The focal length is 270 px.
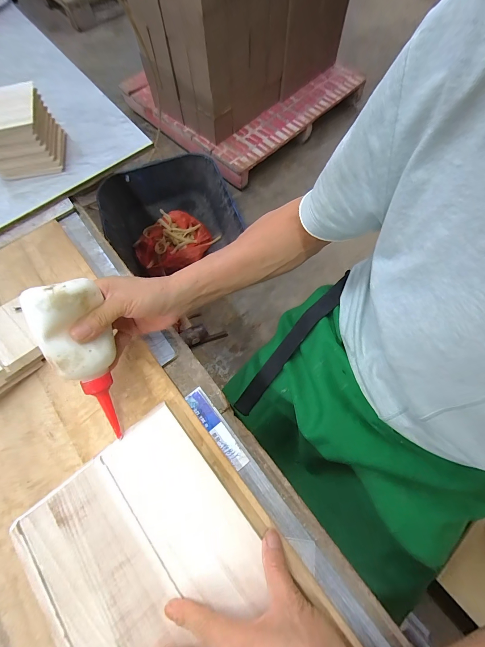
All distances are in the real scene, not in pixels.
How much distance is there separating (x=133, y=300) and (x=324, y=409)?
27.0cm

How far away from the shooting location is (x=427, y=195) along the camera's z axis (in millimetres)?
196

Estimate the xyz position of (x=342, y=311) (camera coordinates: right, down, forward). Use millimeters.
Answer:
(137, -16, 370)

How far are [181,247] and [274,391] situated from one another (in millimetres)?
930

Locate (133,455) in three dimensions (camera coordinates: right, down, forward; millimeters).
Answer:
(-119, 144, 296)

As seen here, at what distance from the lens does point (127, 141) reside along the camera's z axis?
47.5cm

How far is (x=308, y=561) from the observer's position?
26.9 centimetres

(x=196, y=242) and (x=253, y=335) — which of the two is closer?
(x=253, y=335)

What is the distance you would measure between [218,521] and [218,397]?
125mm

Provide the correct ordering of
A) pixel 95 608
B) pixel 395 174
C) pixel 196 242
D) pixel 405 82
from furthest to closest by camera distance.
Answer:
pixel 196 242
pixel 95 608
pixel 395 174
pixel 405 82

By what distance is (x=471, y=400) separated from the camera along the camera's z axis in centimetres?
20.6

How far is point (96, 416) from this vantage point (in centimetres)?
31.8

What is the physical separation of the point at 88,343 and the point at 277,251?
23.9cm

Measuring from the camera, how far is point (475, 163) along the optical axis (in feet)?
0.533

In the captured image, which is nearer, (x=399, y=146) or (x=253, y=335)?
(x=399, y=146)

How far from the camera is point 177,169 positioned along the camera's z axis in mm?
1212

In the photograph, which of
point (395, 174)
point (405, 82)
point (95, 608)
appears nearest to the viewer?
point (405, 82)

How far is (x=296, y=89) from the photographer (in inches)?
58.41

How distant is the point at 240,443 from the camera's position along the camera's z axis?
1.022ft

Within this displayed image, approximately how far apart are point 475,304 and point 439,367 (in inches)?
2.31

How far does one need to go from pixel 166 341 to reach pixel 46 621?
28.8 cm

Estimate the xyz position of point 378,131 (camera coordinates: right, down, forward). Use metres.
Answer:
(0.103, -0.146, 0.206)

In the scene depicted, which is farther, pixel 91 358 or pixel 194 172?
pixel 194 172
